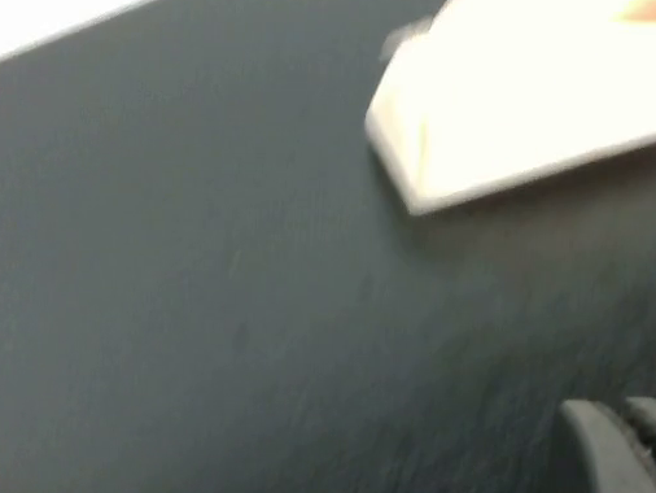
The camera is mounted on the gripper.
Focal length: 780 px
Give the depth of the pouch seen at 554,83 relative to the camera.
Around 15.8 inches
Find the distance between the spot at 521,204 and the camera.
Around 16.2 inches
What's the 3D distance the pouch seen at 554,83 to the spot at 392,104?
Around 3.2 inches
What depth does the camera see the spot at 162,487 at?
Around 14.0 inches
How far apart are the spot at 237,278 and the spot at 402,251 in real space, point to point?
Around 3.4 inches
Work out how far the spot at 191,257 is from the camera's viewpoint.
Around 16.2 inches
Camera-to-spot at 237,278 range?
Around 15.9 inches
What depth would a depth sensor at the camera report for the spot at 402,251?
Around 15.9 inches
